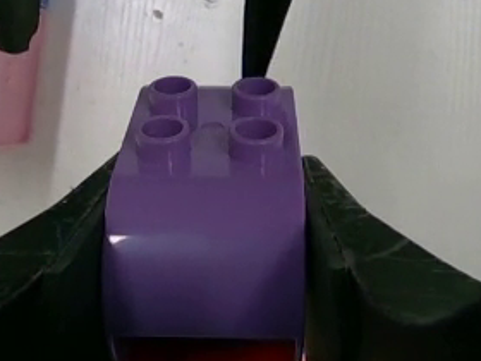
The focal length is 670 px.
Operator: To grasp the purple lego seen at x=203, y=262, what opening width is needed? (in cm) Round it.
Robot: Somewhere near 3 centimeters.
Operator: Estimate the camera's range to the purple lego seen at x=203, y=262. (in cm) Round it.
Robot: The camera is 10 centimeters from the purple lego seen at x=203, y=262.
